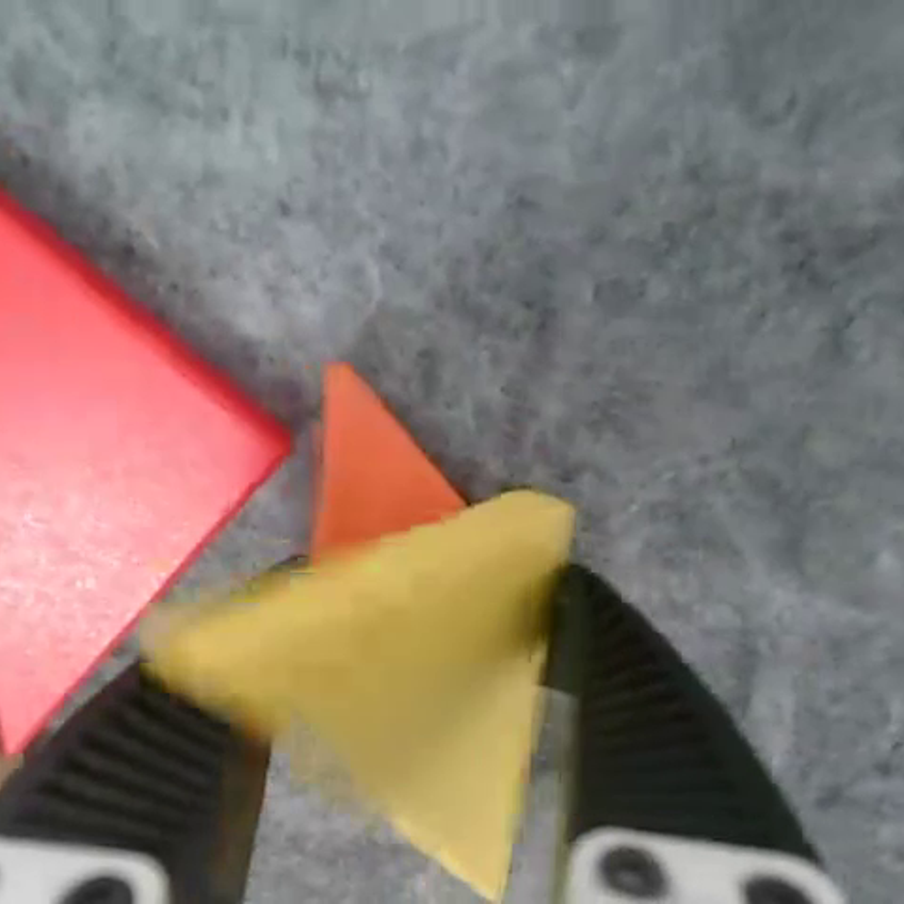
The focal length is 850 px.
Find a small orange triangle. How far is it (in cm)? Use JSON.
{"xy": [370, 483], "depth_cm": 12.7}
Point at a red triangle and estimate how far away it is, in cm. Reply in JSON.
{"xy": [59, 443], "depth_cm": 12.2}
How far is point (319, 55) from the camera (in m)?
0.115
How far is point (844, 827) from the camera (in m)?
0.147
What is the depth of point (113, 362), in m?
0.118
